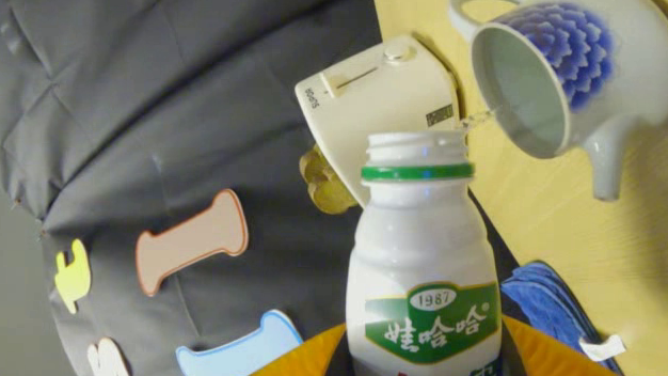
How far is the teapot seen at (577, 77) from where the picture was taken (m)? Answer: Around 0.093 m.
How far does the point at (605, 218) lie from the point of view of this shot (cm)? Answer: The depth is 21.9 cm.
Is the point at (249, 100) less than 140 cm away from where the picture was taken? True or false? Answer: true
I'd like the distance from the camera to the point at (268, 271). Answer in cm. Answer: That's 58.1 cm.
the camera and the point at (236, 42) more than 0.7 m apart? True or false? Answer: false
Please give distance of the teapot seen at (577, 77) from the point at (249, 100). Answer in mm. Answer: 652 mm or so.
